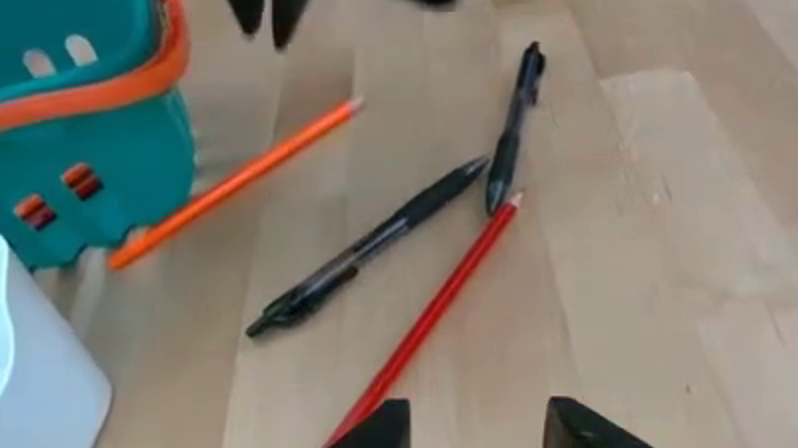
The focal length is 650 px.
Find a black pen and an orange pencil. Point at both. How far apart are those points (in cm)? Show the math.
Black pen: at (293, 307), depth ≈ 28.5 cm
Orange pencil: at (125, 257), depth ≈ 33.3 cm
Gap across the image ≈ 10.0 cm
Depth gap = 33.3 − 28.5 = 4.8 cm
Straight-line distance = √(gap across the image² + depth gap²) = √(10.0² + 4.8²) = 11.1 cm
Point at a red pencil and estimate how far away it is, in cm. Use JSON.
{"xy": [477, 255], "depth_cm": 28.8}
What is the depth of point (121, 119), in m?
0.295
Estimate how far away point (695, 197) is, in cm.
29.0
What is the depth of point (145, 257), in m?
0.335
